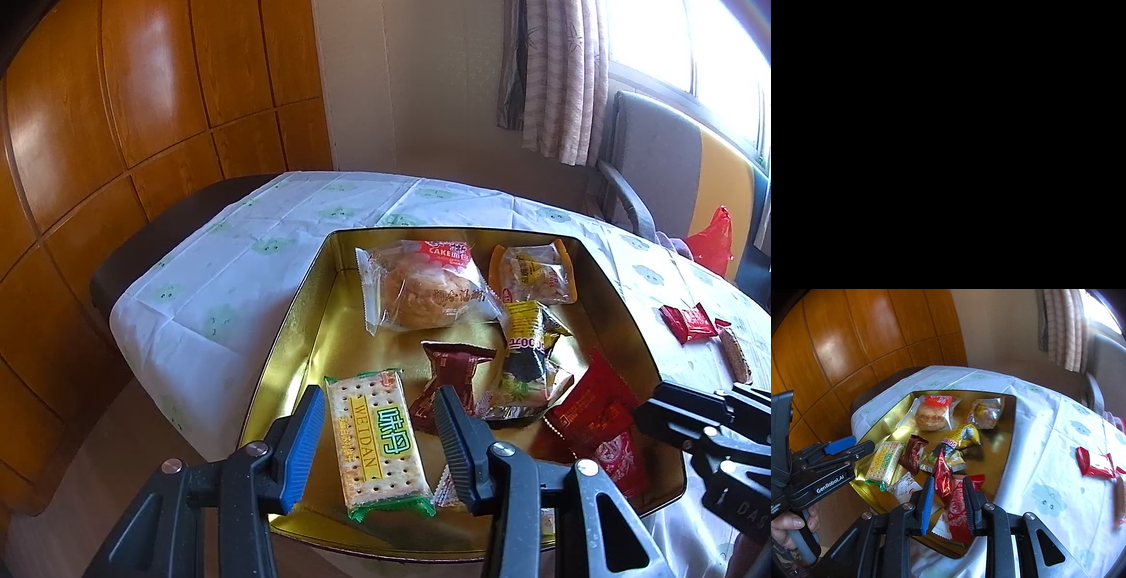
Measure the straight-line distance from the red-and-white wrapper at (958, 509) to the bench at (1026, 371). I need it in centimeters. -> about 143.7 centimetres
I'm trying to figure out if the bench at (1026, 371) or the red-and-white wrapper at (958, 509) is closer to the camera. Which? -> the red-and-white wrapper
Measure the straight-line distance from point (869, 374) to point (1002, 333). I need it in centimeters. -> about 133.0 centimetres
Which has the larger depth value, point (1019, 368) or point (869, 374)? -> point (1019, 368)
